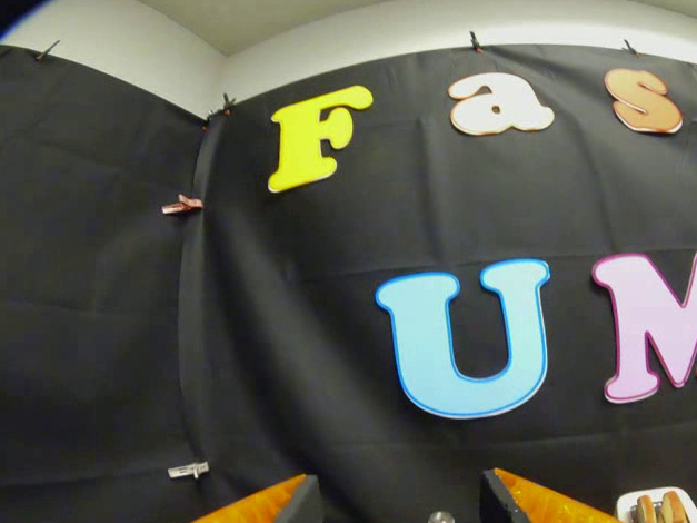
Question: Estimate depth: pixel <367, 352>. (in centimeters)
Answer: I'd say 66.0 cm.

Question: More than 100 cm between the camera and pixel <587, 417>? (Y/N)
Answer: N

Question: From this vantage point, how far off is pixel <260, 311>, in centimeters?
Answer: Around 75.1 cm.

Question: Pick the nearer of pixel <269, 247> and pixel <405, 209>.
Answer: Going with pixel <405, 209>.

